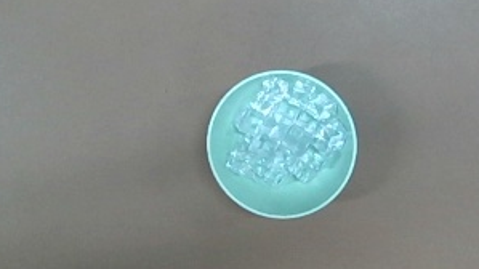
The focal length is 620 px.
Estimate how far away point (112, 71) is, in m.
0.603
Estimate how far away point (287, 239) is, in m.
0.621
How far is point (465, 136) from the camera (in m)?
0.601
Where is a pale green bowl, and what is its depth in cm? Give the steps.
Location: (290, 199)
Edge pixels: (207, 144), (356, 144)
Apparent size = 356 - 207 = 149 px
Real size ≈ 13.5 cm
Depth = focal length · real size / apparent size = 620 · 13.5 / 149 = 56.2 cm
